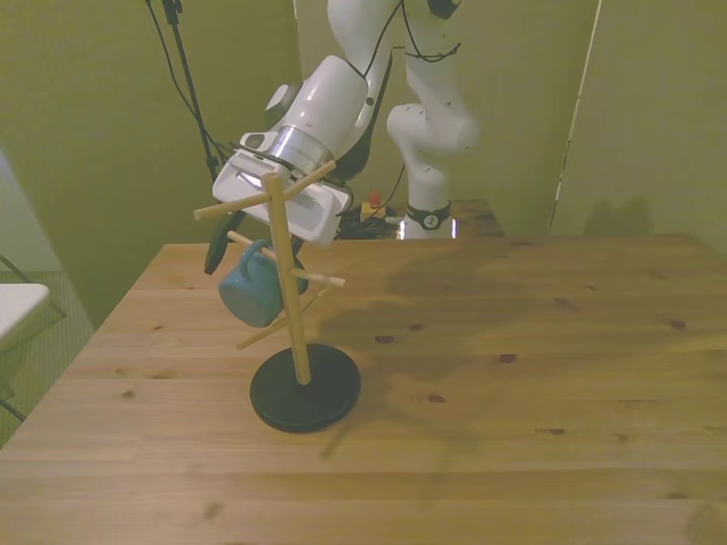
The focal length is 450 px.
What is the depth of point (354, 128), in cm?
73.2
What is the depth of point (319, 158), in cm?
60.7
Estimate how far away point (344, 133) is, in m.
0.633
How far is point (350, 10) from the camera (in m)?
0.713
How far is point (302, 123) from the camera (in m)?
0.599
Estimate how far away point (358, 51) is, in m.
0.751
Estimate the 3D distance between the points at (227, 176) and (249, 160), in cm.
4.1
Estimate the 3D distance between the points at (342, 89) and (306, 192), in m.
0.149
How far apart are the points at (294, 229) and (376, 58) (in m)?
0.355
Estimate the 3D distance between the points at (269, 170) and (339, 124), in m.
0.114
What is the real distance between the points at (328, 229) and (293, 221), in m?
0.048
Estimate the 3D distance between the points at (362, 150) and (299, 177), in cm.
16.6
